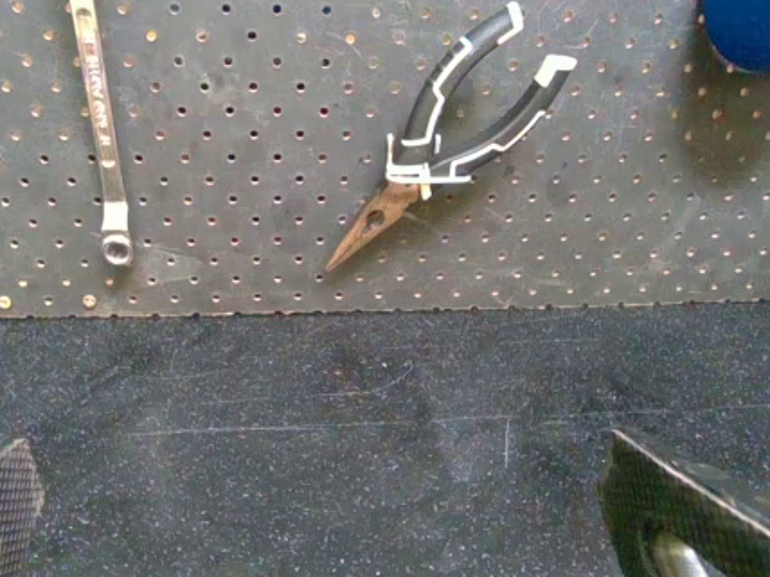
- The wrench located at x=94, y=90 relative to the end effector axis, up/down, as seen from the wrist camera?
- up: 17 mm
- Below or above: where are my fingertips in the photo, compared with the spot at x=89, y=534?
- above
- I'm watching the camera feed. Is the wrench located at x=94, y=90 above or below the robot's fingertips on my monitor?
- above
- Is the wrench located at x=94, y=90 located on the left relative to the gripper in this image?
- yes
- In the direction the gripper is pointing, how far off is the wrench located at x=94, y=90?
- 223 mm
